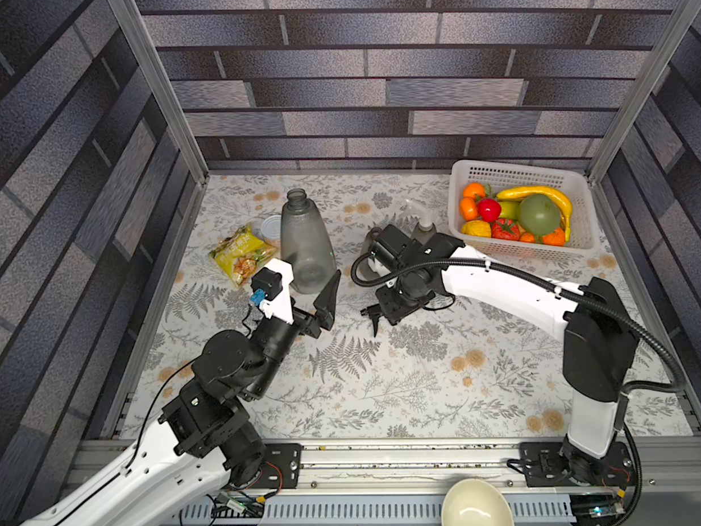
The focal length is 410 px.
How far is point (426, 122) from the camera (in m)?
1.150
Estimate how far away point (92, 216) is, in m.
0.805
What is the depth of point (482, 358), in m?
0.887
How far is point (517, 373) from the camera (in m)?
0.866
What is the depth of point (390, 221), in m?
1.124
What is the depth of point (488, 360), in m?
0.885
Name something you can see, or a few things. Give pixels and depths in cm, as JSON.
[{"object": "yellow snack packet", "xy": [239, 254], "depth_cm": 100.5}]
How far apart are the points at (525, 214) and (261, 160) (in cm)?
76.9
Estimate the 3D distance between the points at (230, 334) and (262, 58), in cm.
72.3
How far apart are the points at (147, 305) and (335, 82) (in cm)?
72.3
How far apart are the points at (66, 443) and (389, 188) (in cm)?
89.5
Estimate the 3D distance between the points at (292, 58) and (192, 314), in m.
0.648
